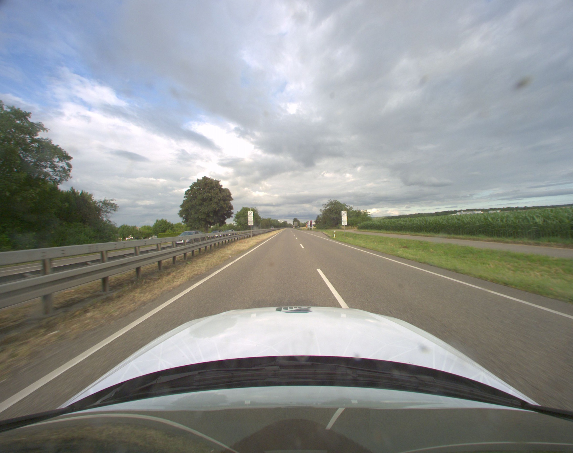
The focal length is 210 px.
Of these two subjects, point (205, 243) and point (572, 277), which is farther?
point (205, 243)

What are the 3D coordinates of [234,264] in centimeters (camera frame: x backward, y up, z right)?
(-884, -161, -230)

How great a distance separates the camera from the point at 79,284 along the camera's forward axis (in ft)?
13.2

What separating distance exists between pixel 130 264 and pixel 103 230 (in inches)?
843

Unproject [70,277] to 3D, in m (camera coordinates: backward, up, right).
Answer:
(-3.87, -0.93, -3.96)

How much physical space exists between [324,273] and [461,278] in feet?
12.7

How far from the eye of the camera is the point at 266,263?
907 centimetres

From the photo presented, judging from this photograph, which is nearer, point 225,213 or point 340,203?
point 225,213

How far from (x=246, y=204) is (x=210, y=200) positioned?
950 inches

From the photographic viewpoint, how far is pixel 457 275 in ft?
20.7

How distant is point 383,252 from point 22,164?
75.8ft

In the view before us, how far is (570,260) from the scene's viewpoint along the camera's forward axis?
7692 mm

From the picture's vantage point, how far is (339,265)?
8.36 m

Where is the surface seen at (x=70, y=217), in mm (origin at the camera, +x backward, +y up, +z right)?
(-23409, 773, -24049)

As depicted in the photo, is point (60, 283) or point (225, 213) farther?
point (225, 213)

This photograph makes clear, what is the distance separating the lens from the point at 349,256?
35.4 ft

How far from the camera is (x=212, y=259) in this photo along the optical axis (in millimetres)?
10535

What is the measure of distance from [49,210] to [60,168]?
11.6 feet

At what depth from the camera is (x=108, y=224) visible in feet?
71.7

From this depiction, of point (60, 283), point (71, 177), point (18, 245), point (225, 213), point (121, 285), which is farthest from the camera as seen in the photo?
point (225, 213)

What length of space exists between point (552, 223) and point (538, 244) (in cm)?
148

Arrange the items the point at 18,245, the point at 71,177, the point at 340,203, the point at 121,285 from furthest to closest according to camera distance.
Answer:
1. the point at 340,203
2. the point at 71,177
3. the point at 18,245
4. the point at 121,285

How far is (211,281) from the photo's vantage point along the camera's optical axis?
619 cm
